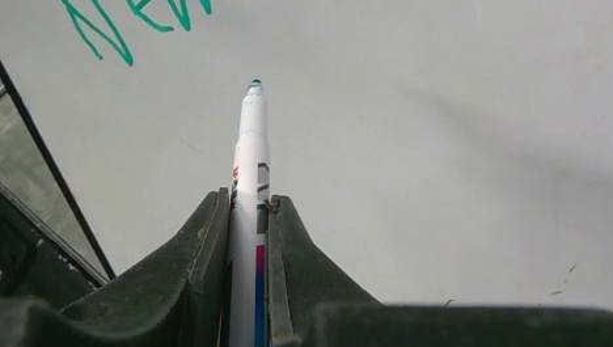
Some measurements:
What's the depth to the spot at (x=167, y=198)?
roughly 311 mm
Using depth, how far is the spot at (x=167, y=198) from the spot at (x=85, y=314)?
roughly 246 mm
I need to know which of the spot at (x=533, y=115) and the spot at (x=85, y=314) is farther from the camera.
the spot at (x=533, y=115)
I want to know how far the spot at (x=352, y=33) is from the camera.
roughly 253 mm
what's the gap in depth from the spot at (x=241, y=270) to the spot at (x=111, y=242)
roughly 215 mm
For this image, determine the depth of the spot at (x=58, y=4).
roughly 271 mm
